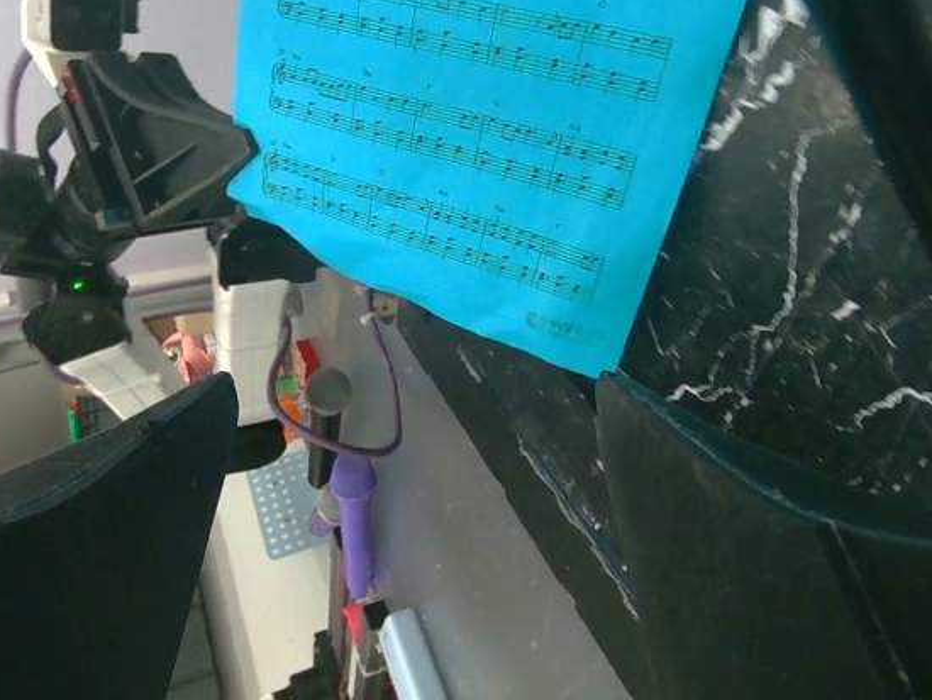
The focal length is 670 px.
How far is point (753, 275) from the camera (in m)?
0.232
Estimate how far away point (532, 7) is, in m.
0.247
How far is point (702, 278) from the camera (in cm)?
25.4
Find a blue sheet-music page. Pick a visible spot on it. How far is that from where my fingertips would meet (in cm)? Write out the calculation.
Where the fingertips would meet: pixel (414, 388), depth ≈ 14.9 cm
Blue sheet-music page: pixel (478, 72), depth ≈ 26.2 cm
Forward = object depth − fingertip depth = 26.2 − 14.9 = 11.3 cm
Right of the fingertips ≈ 2.4 cm
Down from the fingertips ≈ -11.0 cm
Total distance = √(forward² + right² + down²) = √(11.3² + 2.4² + (-11.0)²) = 16.0 cm
